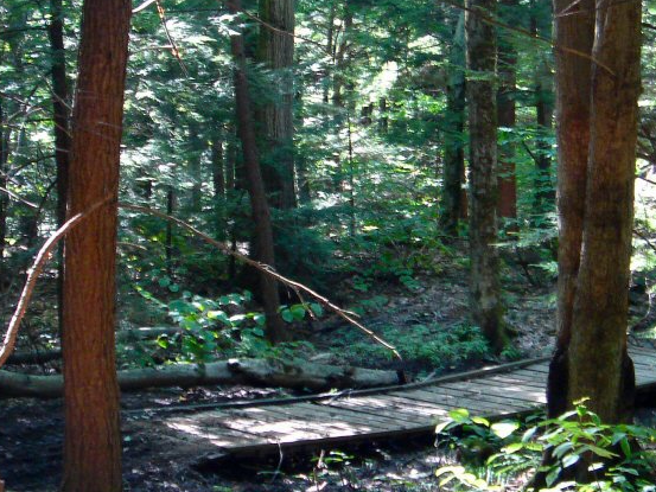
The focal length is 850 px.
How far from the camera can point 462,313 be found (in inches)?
646

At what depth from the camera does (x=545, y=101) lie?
19.5 meters

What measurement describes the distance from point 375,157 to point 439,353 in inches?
288

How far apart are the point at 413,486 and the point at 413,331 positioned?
7.17 meters

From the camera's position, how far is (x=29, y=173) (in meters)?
12.3

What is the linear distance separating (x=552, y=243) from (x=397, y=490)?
1154 cm

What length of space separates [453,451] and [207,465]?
101 inches

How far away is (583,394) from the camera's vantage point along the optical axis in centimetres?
683

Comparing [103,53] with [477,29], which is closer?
[103,53]

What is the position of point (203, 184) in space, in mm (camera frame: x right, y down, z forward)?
(-2546, -1263, 17402)

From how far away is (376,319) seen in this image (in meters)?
16.0

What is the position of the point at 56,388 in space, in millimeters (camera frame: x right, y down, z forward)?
(-2844, 1490, 8943)

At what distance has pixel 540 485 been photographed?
694cm

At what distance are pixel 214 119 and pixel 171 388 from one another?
5.48 m

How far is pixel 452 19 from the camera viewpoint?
19009mm

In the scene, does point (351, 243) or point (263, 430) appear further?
point (351, 243)

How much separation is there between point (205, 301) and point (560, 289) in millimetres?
4953

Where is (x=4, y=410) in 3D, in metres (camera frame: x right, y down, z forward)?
(-3.51, 1.79, 9.26)

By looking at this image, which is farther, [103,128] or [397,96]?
[397,96]

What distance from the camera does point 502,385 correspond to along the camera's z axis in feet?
36.2

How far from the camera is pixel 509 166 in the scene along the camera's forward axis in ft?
72.7

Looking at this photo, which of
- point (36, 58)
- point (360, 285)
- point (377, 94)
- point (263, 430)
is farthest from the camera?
point (377, 94)

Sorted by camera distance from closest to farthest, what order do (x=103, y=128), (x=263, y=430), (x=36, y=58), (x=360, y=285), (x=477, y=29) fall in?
(x=103, y=128) < (x=263, y=430) < (x=36, y=58) < (x=477, y=29) < (x=360, y=285)
